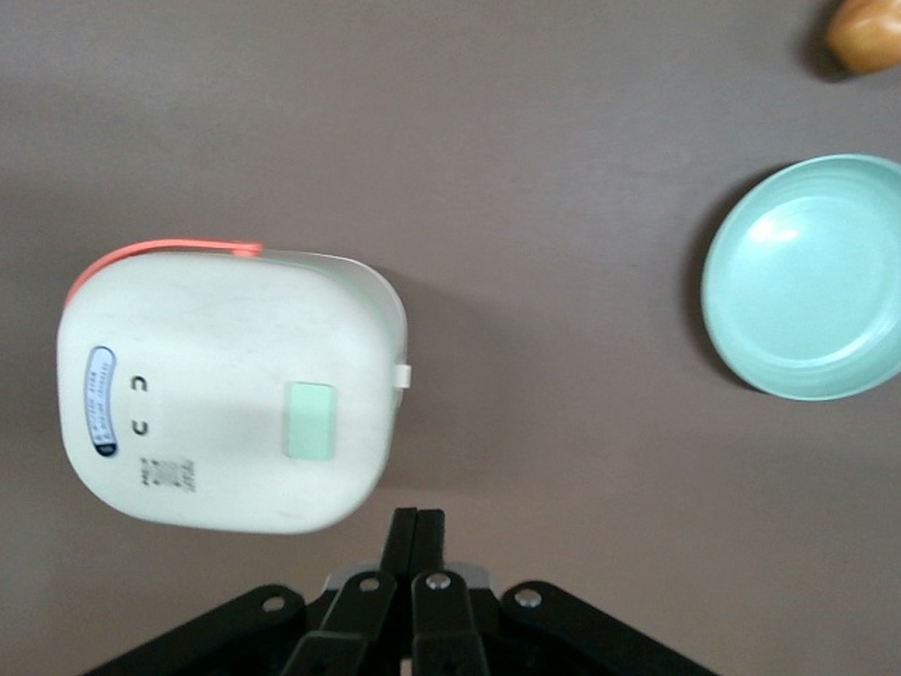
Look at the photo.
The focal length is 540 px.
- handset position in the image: Not visible.
